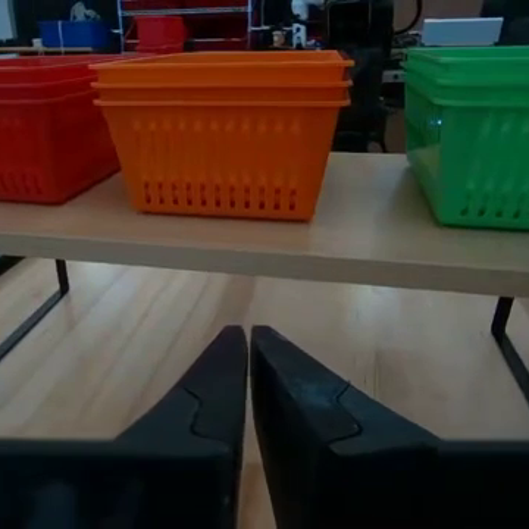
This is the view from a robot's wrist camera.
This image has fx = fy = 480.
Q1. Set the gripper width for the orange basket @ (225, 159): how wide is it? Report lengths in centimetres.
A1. Approximately 5.4 centimetres.

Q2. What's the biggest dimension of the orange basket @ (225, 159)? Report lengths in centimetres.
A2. Approximately 9.8 centimetres.

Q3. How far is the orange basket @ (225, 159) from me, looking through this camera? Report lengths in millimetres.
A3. Approximately 221 millimetres.

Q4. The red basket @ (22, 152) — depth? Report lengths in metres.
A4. Approximately 0.245 metres.

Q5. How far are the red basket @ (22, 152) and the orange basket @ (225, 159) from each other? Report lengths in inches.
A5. Approximately 4.2 inches.

